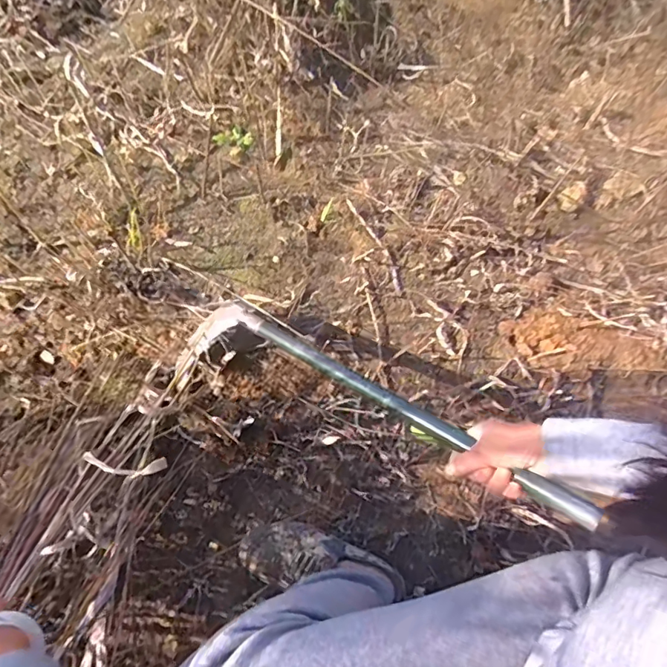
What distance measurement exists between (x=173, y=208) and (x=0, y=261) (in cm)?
33.4

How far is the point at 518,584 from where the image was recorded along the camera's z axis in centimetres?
45.1

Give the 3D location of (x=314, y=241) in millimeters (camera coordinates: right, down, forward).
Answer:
(-38, -186, 1006)

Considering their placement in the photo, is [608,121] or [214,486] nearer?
[214,486]

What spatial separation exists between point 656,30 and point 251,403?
4.310ft

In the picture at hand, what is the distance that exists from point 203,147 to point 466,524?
0.93 meters

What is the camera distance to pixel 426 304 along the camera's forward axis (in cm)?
95.9

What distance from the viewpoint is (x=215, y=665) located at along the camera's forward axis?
362 mm

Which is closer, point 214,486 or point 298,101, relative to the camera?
point 214,486

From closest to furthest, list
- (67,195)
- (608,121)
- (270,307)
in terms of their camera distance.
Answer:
(270,307)
(67,195)
(608,121)

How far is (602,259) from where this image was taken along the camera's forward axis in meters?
1.05

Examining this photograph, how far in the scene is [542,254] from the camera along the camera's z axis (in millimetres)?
1039

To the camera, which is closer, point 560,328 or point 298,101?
point 560,328

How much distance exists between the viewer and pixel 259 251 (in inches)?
38.15

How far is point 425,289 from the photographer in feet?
3.21

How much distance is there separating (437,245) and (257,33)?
2.209 feet

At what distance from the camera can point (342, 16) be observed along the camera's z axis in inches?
45.12

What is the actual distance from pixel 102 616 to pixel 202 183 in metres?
0.80

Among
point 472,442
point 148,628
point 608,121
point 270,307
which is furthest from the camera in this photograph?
point 608,121

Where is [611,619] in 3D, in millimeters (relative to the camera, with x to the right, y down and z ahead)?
(151, 155, 269)

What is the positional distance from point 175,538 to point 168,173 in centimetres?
73.0

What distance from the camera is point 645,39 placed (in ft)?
4.04

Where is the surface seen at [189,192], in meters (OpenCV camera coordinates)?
(-0.301, -0.295, 1.038)
